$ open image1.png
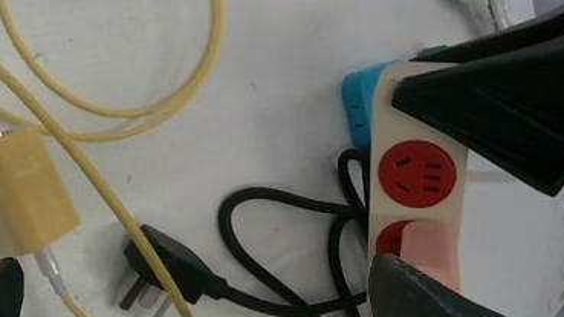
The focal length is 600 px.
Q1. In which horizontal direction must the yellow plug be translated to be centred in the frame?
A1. right

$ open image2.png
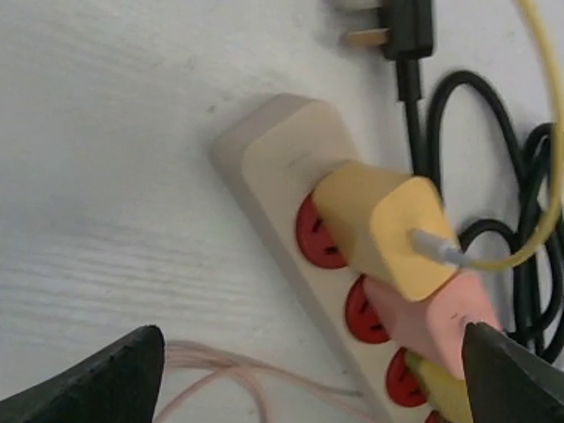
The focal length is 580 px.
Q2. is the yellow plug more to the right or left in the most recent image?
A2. right

